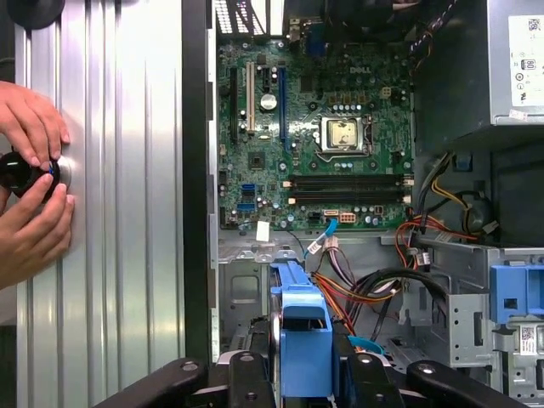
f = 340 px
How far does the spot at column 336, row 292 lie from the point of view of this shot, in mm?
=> Somewhere near 362 mm.
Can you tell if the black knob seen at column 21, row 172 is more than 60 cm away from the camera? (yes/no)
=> No
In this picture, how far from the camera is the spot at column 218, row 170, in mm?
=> That's 418 mm.
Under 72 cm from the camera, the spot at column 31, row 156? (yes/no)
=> Yes
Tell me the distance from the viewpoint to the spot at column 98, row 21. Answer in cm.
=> It's about 44.3 cm away.
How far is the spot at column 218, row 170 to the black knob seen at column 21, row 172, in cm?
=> Roughly 23.0 cm in a straight line.
